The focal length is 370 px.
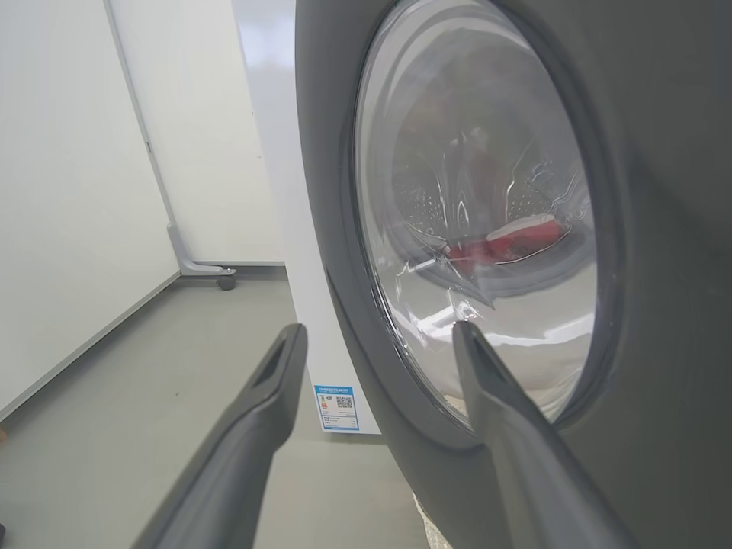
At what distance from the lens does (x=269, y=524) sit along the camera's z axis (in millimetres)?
489

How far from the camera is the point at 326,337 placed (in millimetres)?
548

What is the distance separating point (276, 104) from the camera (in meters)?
0.414

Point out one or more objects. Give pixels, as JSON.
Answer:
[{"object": "clothes", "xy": [502, 239]}]

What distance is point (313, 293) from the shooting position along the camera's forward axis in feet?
1.694
